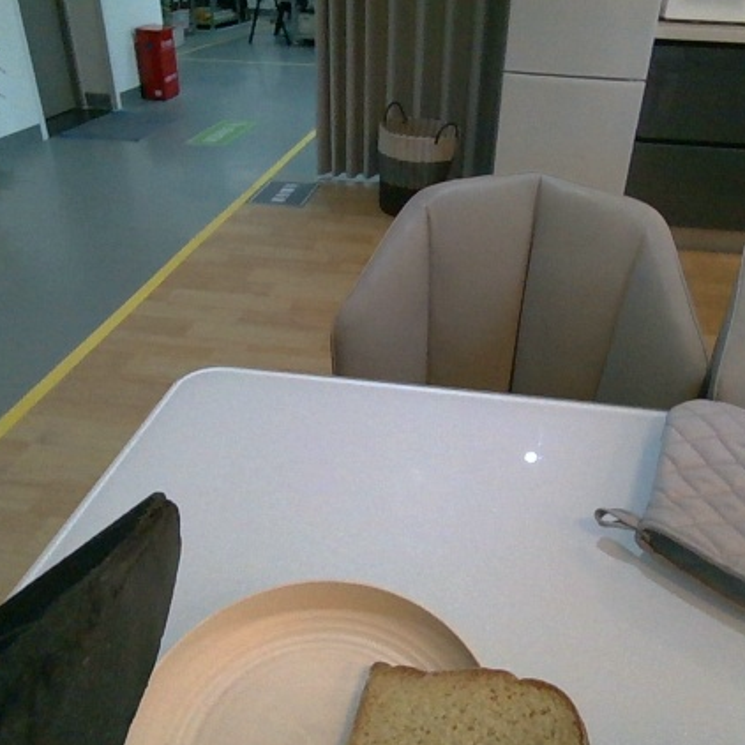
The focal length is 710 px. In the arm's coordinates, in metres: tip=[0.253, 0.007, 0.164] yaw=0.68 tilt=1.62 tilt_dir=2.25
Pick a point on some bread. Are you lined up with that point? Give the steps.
Bread: pixel (491, 728)
Going straight down, the gripper lands: below the image
Gap right in the image ~ 0.052 m
Gap up in the image ~ 0.177 m
Image right, in the arm's axes = (cos(yaw), sin(yaw)) = (cos(0.68), sin(0.68)) = (0.778, 0.629)
Image up, in the arm's axes = (-sin(yaw), cos(yaw)) = (-0.629, 0.778)
Move = gap right * image right + gap up * image up = 0.052 * (0.778, 0.629) + 0.177 * (-0.629, 0.778) = (-0.071, 0.170) m
New position = tip + move = (0.253, 0.007) + (-0.071, 0.170) = (0.182, 0.177) m
Distance to move = sqrt((-0.071)**2 + 0.170**2) = 0.184 m
Lined up (within 0.02 m)? 0.184 >= 0.02, so no
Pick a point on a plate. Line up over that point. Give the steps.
Plate: pixel (251, 701)
Going straight down, the gripper lands: below the image
Gap right in the image ~ -0.095 m
Gap up in the image ~ 0.228 m
Image right, in the arm's axes = (cos(yaw), sin(yaw)) = (cos(0.68), sin(0.68)) = (0.778, 0.629)
Image up, in the arm's axes = (-sin(yaw), cos(yaw)) = (-0.629, 0.778)
Move = gap right * image right + gap up * image up = -0.095 * (0.778, 0.629) + 0.228 * (-0.629, 0.778) = (-0.217, 0.118) m
New position = tip + move = (0.253, 0.007) + (-0.217, 0.118) = (0.036, 0.125) m
Distance to move = sqrt((-0.217)**2 + 0.118**2) = 0.247 m
Lined up before the move (within 0.02 m)? 0.247 >= 0.02, so no
